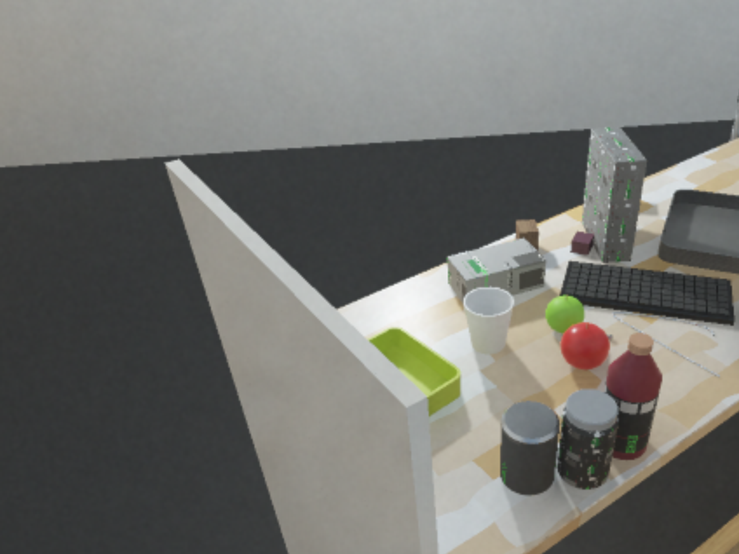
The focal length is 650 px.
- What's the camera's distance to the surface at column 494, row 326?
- 103.6 cm
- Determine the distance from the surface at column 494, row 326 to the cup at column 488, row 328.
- 0.9 cm
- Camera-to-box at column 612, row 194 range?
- 119.0 cm
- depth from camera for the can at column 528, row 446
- 77.5 cm
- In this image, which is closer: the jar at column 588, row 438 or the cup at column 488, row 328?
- The jar
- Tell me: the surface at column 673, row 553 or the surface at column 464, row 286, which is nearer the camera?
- The surface at column 464, row 286
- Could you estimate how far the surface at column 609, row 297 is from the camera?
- 114.9 cm
